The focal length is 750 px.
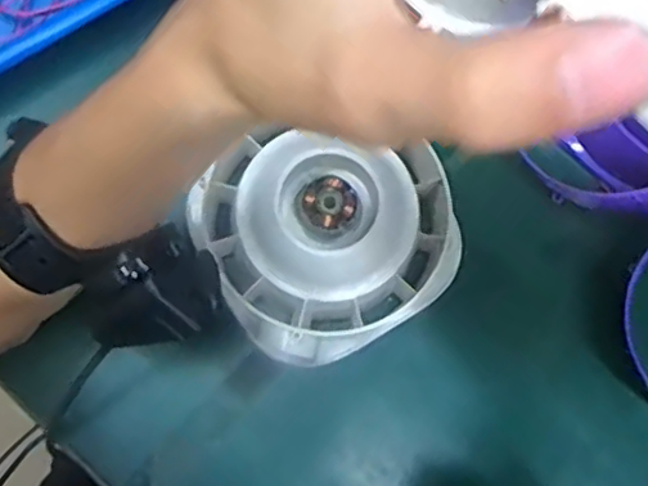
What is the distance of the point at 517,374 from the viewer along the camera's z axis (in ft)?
1.432

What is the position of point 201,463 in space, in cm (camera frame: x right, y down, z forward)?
(-6.8, 12.1, 41.3)

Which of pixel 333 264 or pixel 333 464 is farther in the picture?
pixel 333 464

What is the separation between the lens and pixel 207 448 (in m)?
0.415

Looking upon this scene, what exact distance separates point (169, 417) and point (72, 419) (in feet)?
0.170

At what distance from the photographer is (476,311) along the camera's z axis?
437mm

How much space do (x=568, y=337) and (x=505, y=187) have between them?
0.095m

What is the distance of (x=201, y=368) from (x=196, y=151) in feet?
0.751

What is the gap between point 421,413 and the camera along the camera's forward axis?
1.389 feet

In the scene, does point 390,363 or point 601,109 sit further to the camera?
point 390,363

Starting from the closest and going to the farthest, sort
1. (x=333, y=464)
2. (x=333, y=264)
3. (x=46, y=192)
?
(x=46, y=192) → (x=333, y=264) → (x=333, y=464)

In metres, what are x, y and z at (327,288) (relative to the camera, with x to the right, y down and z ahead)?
(0.002, 0.023, 0.380)

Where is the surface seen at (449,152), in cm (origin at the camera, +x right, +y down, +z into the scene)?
(7.4, -5.3, 44.0)

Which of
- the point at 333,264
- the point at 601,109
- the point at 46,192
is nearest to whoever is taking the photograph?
the point at 601,109

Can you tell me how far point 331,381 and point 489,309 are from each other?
102mm

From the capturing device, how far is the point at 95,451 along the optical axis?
16.12 inches

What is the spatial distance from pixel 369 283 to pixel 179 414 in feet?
0.439

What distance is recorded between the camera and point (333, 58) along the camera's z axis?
0.486 ft

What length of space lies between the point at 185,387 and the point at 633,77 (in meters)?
0.351

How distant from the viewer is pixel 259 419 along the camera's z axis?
1.379ft

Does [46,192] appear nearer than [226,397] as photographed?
Yes

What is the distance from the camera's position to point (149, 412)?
41.9 cm

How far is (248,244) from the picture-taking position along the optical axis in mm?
382
